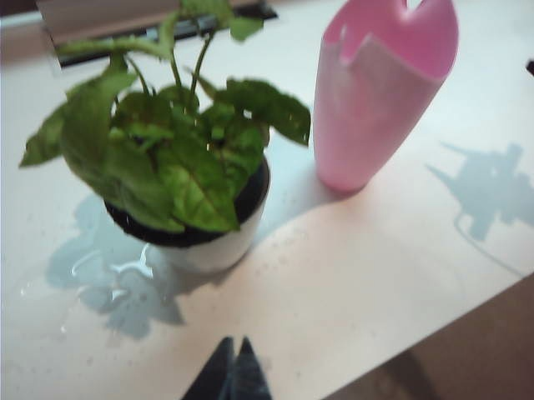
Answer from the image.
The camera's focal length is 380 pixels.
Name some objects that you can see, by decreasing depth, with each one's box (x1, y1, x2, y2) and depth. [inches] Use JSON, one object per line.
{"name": "pink vase", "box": [314, 0, 458, 191], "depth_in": 11.4}
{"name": "green potted plant", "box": [20, 0, 310, 272], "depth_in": 8.7}

